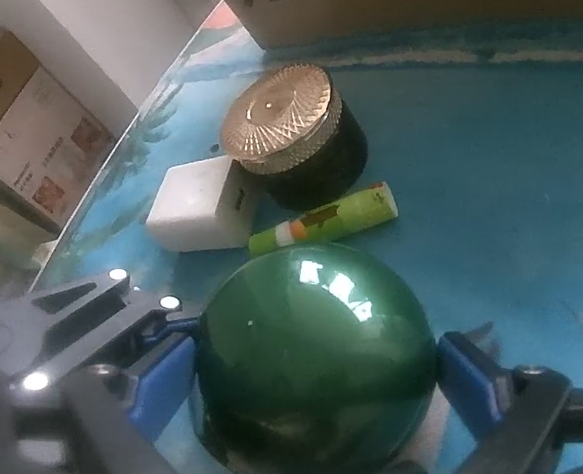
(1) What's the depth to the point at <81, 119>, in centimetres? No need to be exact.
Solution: 130 cm.
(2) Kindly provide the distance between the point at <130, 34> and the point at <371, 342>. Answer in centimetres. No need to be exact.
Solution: Estimated: 121 cm.
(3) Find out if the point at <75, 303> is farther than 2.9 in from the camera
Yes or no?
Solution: yes
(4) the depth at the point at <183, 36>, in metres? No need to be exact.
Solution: Maybe 1.25 m.
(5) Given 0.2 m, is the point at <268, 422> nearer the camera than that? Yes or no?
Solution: yes
